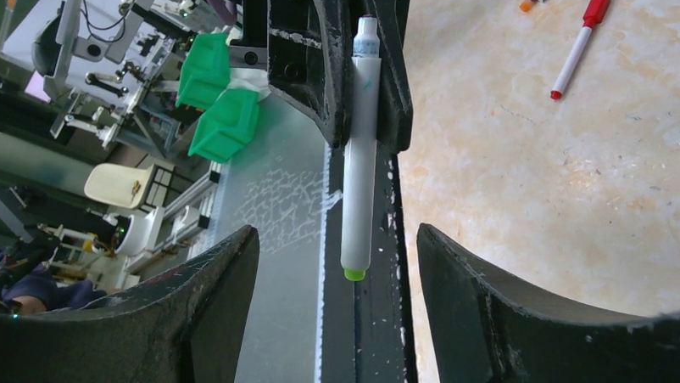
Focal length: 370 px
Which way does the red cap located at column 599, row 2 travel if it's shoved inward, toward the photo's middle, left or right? Left
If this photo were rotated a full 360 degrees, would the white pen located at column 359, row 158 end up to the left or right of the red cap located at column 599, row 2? Left
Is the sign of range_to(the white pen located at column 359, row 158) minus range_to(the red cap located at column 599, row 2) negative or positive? Negative
